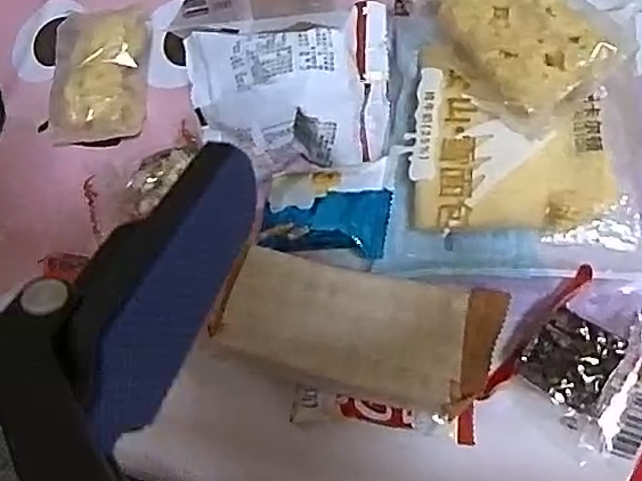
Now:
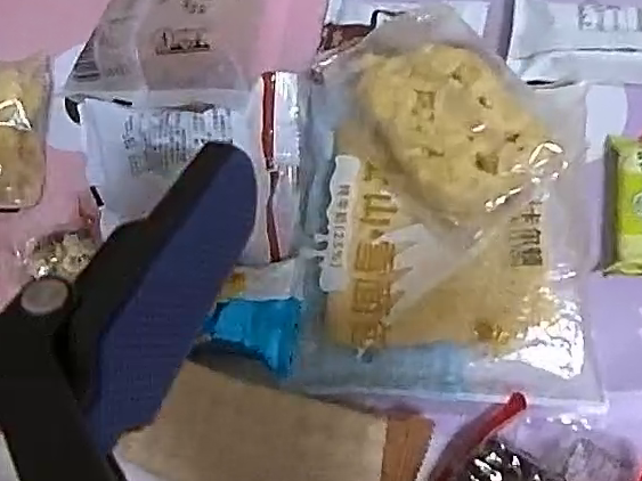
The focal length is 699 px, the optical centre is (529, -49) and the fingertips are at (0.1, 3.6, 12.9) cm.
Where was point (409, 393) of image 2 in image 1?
[488, 272]
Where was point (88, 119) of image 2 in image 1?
[194, 49]
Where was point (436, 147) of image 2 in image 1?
[511, 49]
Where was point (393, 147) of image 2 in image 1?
[473, 54]
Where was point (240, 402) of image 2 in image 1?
[333, 287]
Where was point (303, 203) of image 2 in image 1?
[393, 110]
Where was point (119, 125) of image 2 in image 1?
[226, 50]
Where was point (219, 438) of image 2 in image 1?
[312, 322]
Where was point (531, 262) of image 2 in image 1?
[594, 148]
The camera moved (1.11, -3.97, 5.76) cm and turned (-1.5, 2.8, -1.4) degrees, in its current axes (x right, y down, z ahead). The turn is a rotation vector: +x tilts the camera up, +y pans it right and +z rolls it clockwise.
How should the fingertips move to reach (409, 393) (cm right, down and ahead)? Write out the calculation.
Match in image 1: (488, 272)
Lens distortion: too large to triangulate
Depth by eye ≈ 23.4 cm
Right of the camera ≈ -4.8 cm
Down from the camera ≈ 17.5 cm
From the fingertips = (right, down, depth) − fingertips = (-4.8, 17.5, 23.4) − (0.1, 3.6, 12.9) = (-4.9, 13.9, 10.5) cm
Between the fingers? no
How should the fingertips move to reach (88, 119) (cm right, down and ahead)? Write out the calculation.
Match in image 1: (194, 49)
Lens distortion: too large to triangulate
Depth by eye ≈ 27.3 cm
Right of the camera ≈ -20.7 cm
Down from the camera ≈ 7.8 cm
From the fingertips = (right, down, depth) − fingertips = (-20.7, 7.8, 27.3) − (0.1, 3.6, 12.9) = (-20.8, 4.2, 14.4) cm
Between the fingers? no
